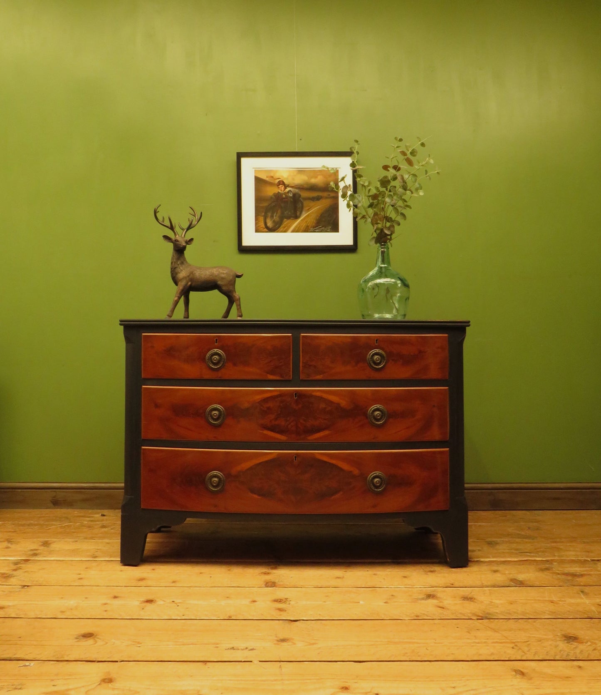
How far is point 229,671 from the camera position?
1194 millimetres

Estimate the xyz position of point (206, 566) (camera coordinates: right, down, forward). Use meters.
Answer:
(-0.34, 0.78, 1.84)

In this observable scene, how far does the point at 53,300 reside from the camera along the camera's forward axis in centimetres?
253

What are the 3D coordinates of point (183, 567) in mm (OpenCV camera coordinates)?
(-413, 779, 1832)

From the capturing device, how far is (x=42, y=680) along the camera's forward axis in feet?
3.81

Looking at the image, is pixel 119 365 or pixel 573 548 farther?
pixel 119 365

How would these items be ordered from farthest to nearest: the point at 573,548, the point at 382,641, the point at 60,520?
the point at 60,520 → the point at 573,548 → the point at 382,641

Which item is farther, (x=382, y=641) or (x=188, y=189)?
(x=188, y=189)

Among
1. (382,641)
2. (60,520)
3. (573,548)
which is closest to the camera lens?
(382,641)

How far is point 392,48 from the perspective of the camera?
8.31 feet

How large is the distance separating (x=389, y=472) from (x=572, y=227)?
1.60 meters

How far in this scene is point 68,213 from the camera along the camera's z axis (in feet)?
8.28

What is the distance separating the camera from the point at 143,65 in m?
2.52

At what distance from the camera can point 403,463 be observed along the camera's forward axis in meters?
1.82

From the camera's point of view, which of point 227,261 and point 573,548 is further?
point 227,261

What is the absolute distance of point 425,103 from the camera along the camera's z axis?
2531 mm

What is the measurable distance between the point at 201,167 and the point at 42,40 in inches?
39.2

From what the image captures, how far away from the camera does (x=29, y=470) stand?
252cm

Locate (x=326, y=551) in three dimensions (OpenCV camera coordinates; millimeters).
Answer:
(101, 785, 1993)

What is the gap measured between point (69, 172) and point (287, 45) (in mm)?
1227

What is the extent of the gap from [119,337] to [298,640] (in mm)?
1692

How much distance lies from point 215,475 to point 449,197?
1714 mm

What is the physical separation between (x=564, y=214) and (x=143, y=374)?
210 centimetres
